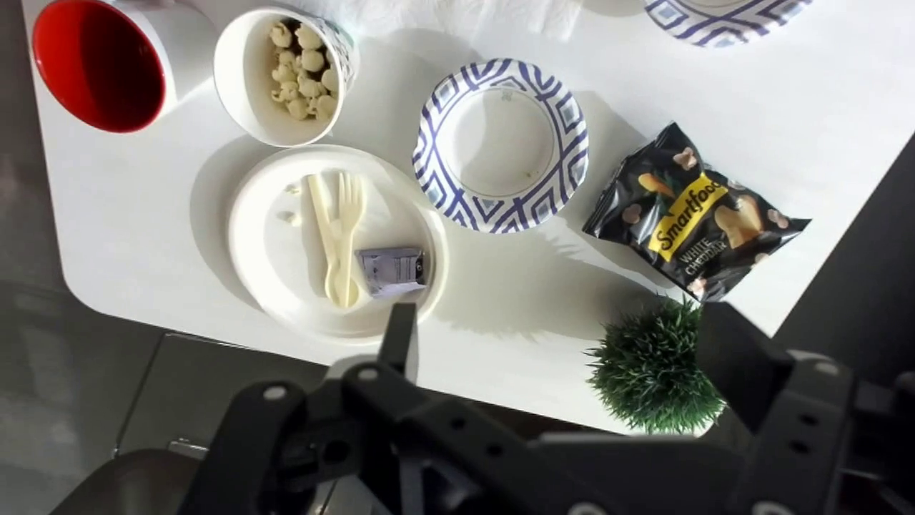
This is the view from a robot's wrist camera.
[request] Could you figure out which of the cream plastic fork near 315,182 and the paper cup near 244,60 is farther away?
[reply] cream plastic fork
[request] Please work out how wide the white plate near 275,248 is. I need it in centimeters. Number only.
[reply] 21.7
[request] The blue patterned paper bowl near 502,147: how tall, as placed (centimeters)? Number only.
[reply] 3.5
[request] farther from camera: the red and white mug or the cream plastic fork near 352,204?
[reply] cream plastic fork
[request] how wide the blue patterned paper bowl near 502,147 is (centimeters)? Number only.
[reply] 14.5
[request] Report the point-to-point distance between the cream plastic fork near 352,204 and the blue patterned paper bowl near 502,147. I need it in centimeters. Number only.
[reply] 15.3
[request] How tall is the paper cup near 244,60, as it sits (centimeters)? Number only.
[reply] 11.0
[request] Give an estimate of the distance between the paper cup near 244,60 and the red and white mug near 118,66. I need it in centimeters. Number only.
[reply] 12.9
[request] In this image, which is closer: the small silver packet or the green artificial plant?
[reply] green artificial plant
